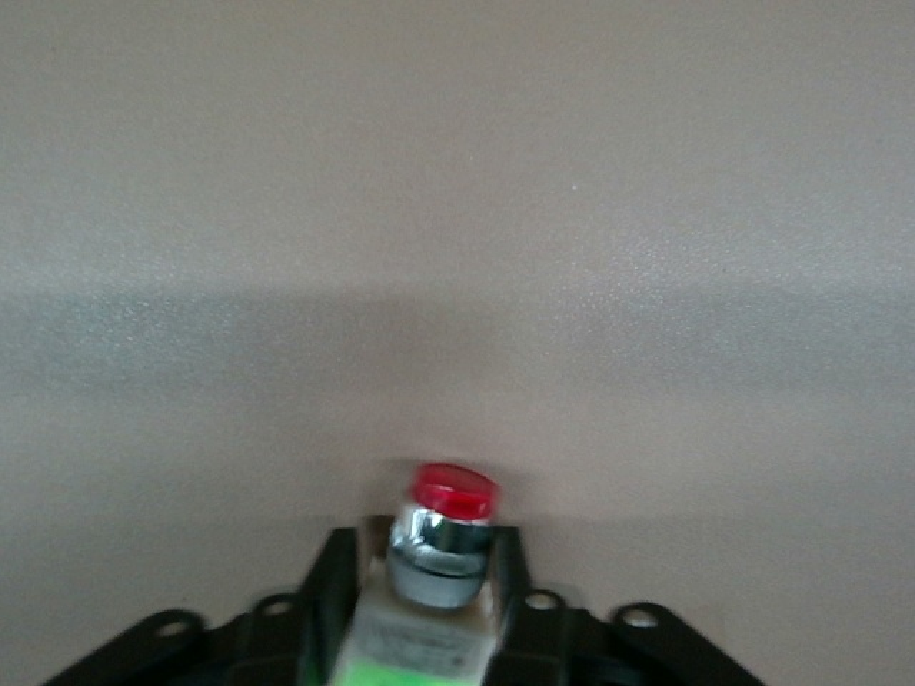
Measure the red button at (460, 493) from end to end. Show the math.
Physical span ≈ 2.3 cm
Opposite edges: (415, 479), (495, 505)
Span in pixels = √((495 - 415)² + (505 - 479)²) = 84 px
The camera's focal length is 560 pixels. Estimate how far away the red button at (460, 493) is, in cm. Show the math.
Distance from the camera = focal length × physical span / span in pixels = 560 × 2.3 / 84 = 15.3 cm
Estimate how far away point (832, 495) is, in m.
0.17
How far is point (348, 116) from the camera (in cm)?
15.6
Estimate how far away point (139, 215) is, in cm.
15.6
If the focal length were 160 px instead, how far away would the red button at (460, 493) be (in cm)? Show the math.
Distance from the camera = focal length × physical span / span in pixels = 160 × 2.3 / 84 = 4.4 cm
